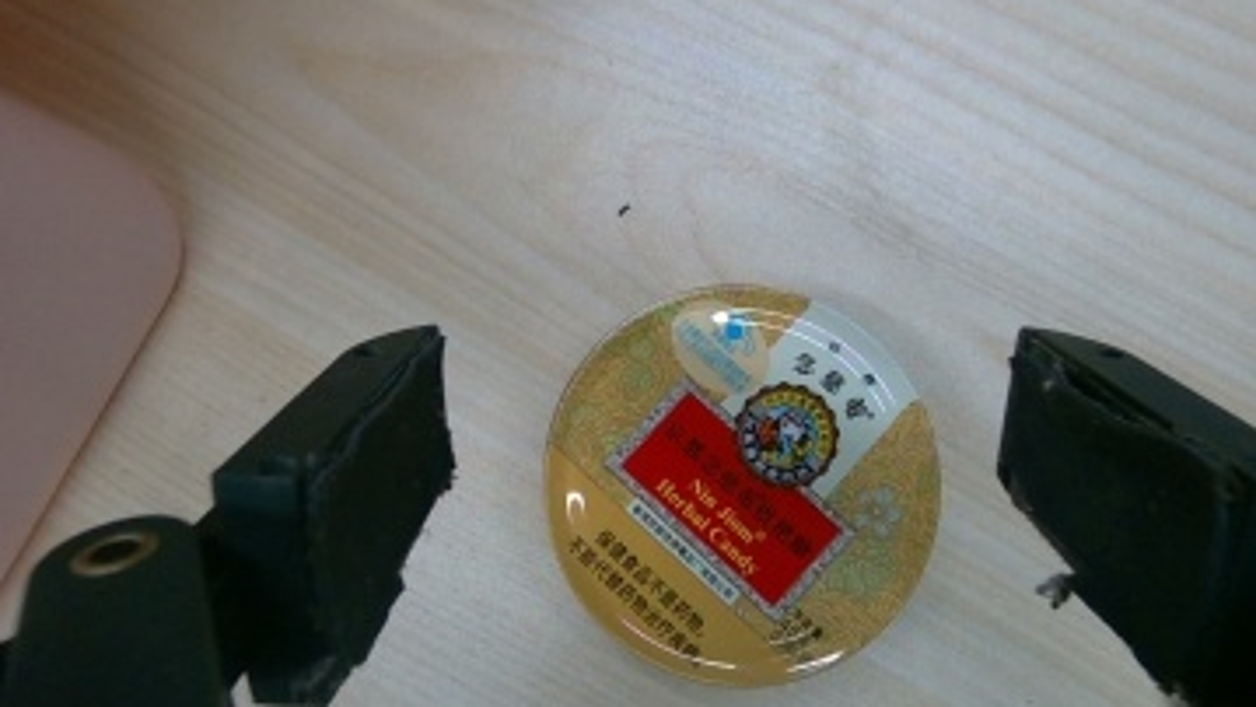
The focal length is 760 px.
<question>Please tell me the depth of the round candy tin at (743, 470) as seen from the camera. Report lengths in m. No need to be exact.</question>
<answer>0.13m.</answer>
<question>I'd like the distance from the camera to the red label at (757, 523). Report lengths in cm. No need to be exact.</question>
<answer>13cm.</answer>
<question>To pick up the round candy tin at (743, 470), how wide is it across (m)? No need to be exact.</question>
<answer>0.07m.</answer>
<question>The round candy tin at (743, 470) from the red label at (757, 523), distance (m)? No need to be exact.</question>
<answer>0.01m.</answer>
